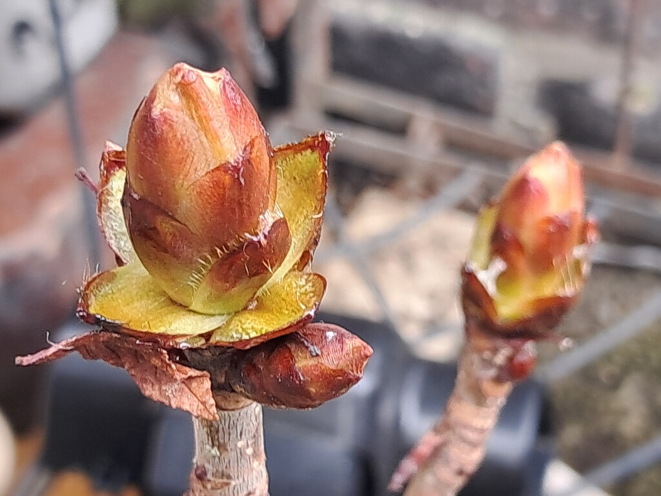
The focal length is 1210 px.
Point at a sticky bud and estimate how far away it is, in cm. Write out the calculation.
Pixel: (531, 246)
Edge pixels: (502, 329), (565, 145)
Size in pixels = sqrt((565 - 502)^2 + (329 - 145)^2) = 194 px
Physical size: about 2.3 cm
Depth = focal length * physical size / size in pixels = 1210 * 2.3 / 194 = 14.3 cm
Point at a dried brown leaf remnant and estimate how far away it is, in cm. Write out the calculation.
Pixel: (141, 369)
Edge pixels: (18, 357), (212, 394)
Size in pixels = sqrt((212 - 18)^2 + (394 - 357)^2) = 197 px
Physical size: about 1.9 cm
Depth = focal length * physical size / size in pixels = 1210 * 1.9 / 197 = 11.7 cm
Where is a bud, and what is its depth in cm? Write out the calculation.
Pixel: (206, 220)
Edge pixels: (200, 345), (214, 73)
Size in pixels = sqrt((214 - 200)^2 + (345 - 73)^2) = 272 px
Physical size: about 2.7 cm
Depth = focal length * physical size / size in pixels = 1210 * 2.7 / 272 = 12.0 cm
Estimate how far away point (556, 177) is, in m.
0.142
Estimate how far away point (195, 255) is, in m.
0.118
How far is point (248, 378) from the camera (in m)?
0.122
